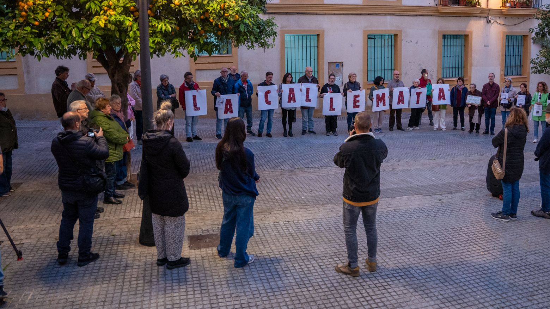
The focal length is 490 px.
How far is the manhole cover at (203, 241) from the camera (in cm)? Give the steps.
Opposite edges: (188, 242), (219, 240)
True size ≈ 38.5 cm
Size in the image = sqrt((219 - 188)^2 + (242 - 240)^2) = 31 px
Distance = focal length * true size / size in the image = 490 * 38.5 / 31 = 608.5 cm
